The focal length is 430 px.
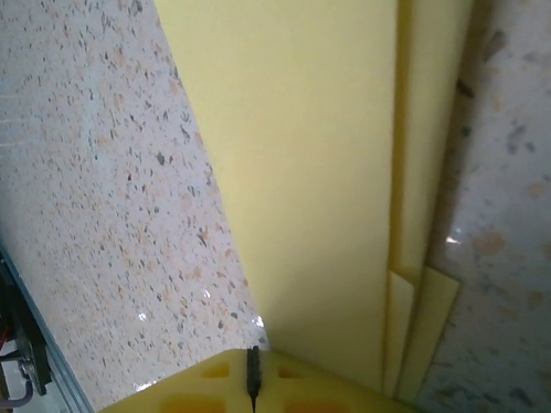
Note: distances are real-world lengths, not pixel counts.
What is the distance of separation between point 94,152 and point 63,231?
7.8cm

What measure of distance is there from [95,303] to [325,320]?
148 mm

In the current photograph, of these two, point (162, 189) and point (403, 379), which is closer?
point (403, 379)

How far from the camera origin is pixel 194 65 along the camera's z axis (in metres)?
0.087

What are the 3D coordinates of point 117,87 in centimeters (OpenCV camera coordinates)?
(-4.5, -3.4, 12.0)

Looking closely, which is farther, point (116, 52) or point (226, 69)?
point (116, 52)

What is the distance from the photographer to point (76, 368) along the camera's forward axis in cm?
25.8

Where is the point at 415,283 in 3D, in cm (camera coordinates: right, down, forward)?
(1.9, 1.1, 6.1)

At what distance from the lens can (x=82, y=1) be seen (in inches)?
4.95

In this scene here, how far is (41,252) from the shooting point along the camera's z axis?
25.6cm

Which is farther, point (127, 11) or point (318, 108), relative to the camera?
point (127, 11)

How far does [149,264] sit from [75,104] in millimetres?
65

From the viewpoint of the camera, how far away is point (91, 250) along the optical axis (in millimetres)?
176

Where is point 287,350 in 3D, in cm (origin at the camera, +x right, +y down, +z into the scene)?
(0.2, 2.9, 8.7)

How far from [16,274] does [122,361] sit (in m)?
0.249

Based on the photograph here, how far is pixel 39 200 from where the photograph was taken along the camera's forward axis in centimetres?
22.8

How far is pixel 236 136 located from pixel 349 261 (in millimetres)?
32

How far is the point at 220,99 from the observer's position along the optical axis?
8.4cm

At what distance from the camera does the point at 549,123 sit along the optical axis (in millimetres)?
46

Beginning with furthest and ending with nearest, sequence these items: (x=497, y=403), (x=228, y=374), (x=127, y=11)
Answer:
(x=127, y=11), (x=228, y=374), (x=497, y=403)

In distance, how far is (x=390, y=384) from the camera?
69mm

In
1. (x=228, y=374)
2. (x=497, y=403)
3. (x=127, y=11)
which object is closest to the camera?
(x=497, y=403)

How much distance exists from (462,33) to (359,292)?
0.039 metres
